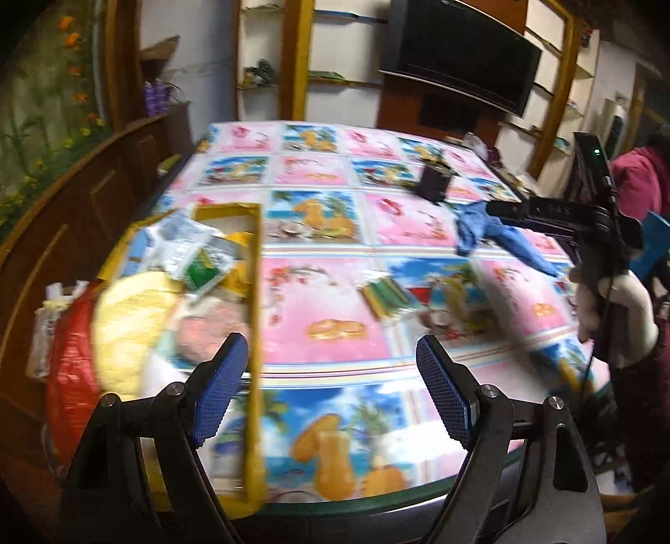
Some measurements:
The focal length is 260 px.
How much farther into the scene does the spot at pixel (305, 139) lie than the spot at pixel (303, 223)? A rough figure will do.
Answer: 202 millimeters
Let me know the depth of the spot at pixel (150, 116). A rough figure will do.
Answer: 968 millimeters
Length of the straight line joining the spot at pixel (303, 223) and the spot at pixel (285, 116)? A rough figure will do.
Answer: 1402 millimeters
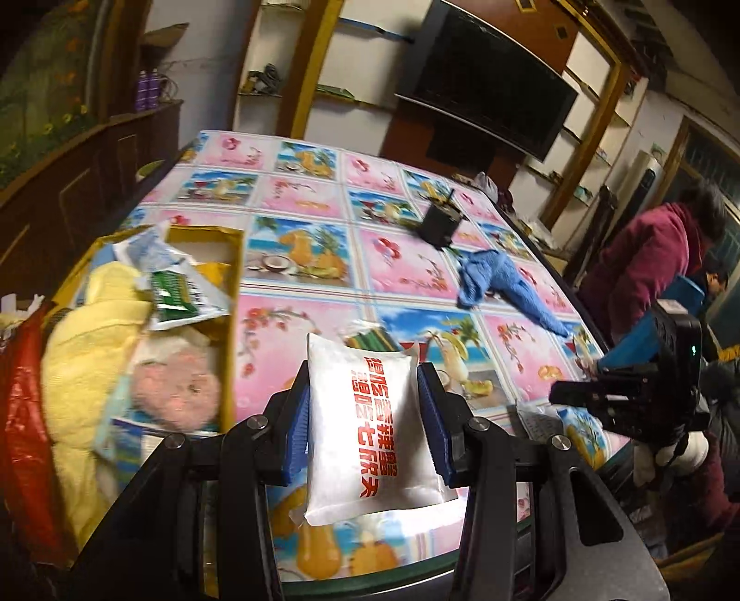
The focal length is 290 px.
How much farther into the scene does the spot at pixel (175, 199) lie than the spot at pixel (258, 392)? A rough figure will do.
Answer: 140 millimeters
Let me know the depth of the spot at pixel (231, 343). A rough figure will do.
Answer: 168 millimeters
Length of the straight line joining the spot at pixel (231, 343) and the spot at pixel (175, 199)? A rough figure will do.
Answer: 319 millimeters
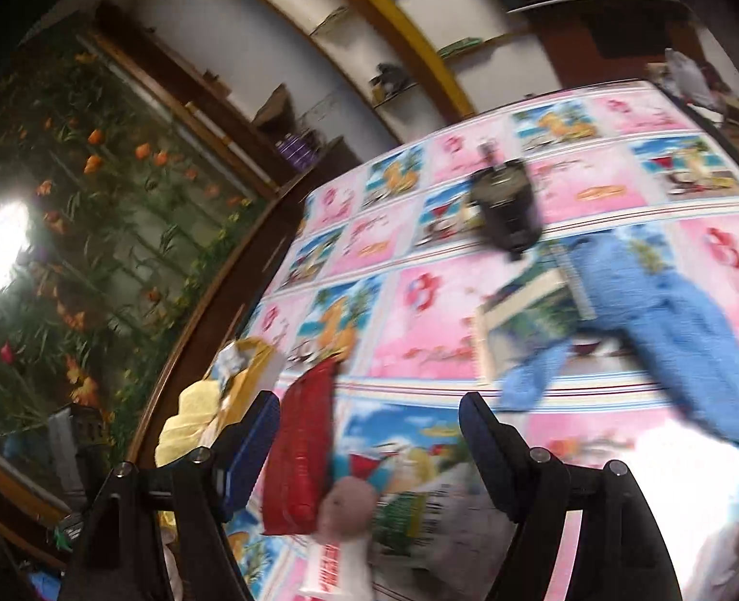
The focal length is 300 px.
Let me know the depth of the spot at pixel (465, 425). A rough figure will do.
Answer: 101 millimeters
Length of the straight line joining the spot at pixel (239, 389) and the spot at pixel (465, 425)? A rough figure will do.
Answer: 281 millimeters
